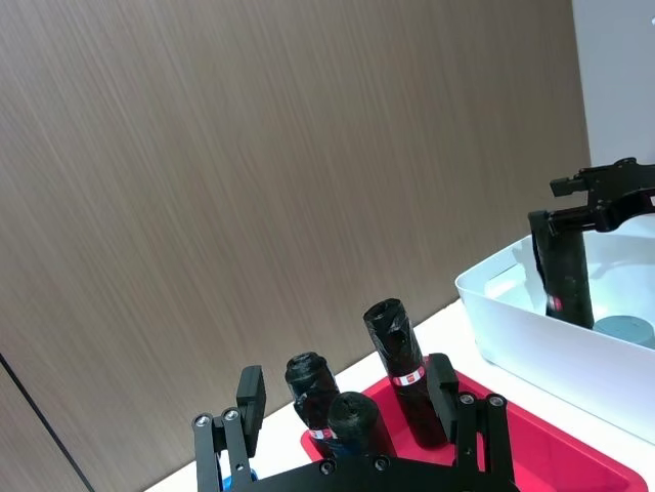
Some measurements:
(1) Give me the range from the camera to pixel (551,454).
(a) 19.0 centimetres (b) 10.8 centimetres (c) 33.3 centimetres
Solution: c
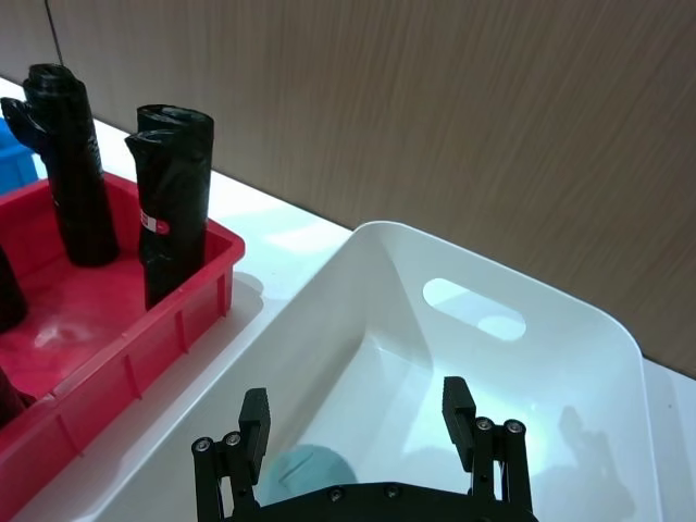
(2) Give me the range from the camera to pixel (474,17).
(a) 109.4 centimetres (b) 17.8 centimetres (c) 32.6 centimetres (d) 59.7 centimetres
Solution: c
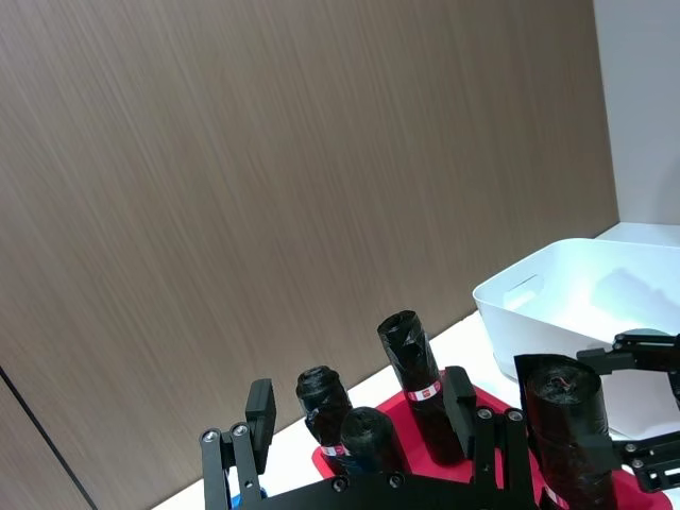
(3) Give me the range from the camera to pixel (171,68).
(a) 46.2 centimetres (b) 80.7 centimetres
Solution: a
